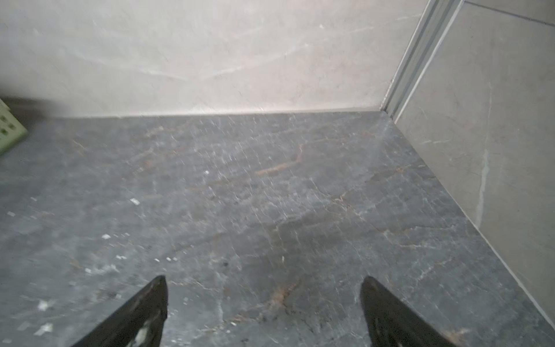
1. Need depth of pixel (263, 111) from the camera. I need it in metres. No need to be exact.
0.43 m
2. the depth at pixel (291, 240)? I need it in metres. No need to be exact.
0.25 m
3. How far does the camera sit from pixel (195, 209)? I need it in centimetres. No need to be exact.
28 cm
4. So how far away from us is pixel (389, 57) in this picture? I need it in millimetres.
391 mm
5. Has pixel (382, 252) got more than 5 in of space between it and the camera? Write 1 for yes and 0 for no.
1
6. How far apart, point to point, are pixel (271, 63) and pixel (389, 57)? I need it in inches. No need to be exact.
9 in
